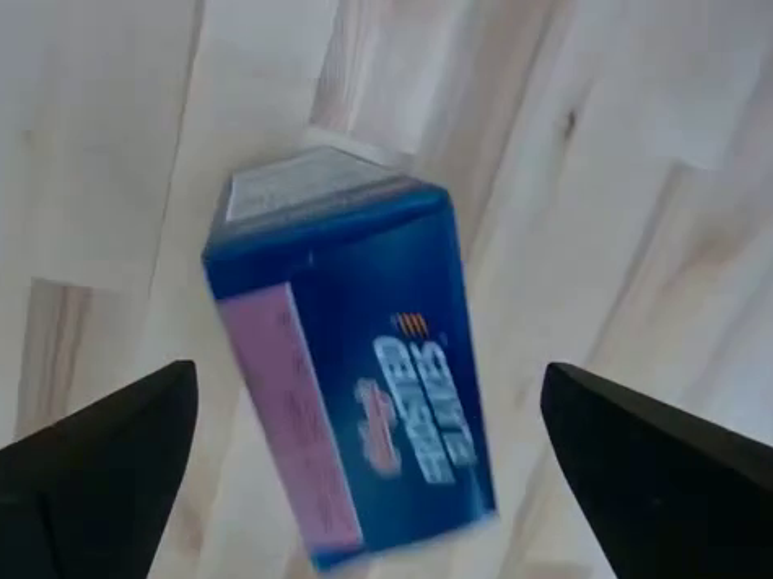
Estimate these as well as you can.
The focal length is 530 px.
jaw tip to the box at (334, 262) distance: 3.6 centimeters.
